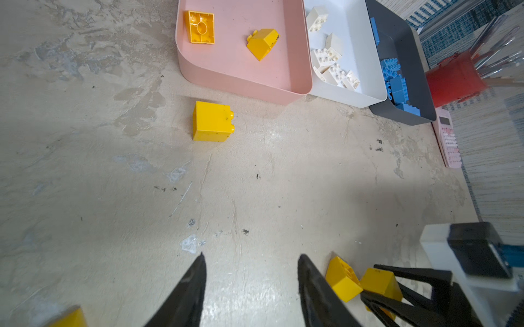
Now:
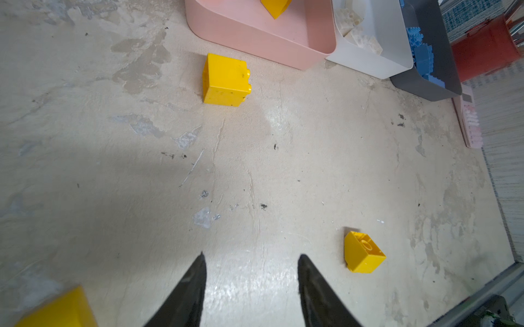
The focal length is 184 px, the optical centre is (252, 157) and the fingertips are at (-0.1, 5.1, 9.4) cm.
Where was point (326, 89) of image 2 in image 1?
[306, 120]
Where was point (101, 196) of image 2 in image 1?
[101, 228]
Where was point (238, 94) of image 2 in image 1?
[223, 134]
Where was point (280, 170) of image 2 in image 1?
[262, 198]
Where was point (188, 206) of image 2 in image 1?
[177, 234]
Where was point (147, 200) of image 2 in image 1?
[141, 230]
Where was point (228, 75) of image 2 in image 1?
[213, 119]
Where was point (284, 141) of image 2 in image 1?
[266, 171]
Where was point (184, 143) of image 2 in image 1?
[174, 177]
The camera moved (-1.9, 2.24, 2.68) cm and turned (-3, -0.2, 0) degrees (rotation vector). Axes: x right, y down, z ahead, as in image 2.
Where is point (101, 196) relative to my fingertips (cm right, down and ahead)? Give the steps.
Same point in image 1: (101, 228)
Lens distortion: small, but non-square pixels can throw off triangulation
Depth by eye ≈ 14.1 cm
Right of the camera ≈ -11.5 cm
Down from the camera ≈ 2.8 cm
From the fingertips = (right, down, depth) - fingertips = (-11.5, 2.8, 14.1) - (-0.1, 5.1, 9.4) = (-11.4, -2.3, 4.7) cm
Would the fingertips close on that exact spot? no
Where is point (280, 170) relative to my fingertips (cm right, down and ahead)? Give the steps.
Same point in image 1: (262, 198)
Lens distortion: small, but non-square pixels can throw off triangulation
Depth by eye ≈ 21.2 cm
Right of the camera = (x - centre x) * depth / focal length = (280 - 252) * 21.2 / 184 = 3.2 cm
Down from the camera = (y - centre y) * depth / focal length = (170 - 157) * 21.2 / 184 = 1.5 cm
From the fingertips = (right, down, depth) - fingertips = (3.2, 1.5, 21.2) - (-0.1, 5.1, 9.4) = (3.3, -3.6, 11.8) cm
Would the fingertips close on that exact spot? no
